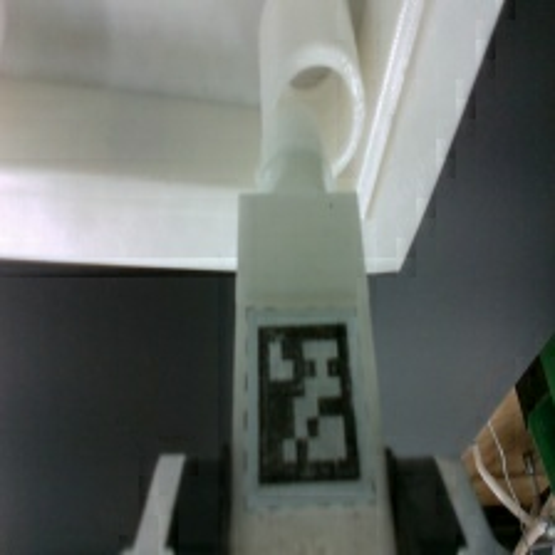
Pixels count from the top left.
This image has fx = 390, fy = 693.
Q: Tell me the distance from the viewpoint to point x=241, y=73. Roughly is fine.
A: about 15 centimetres
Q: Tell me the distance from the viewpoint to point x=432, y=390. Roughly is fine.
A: about 28 centimetres
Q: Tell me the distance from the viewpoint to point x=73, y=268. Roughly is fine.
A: about 19 centimetres
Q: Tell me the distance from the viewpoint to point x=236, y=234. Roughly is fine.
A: about 15 centimetres
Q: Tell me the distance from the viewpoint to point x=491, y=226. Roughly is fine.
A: about 20 centimetres
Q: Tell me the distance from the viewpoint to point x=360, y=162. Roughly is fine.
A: about 14 centimetres
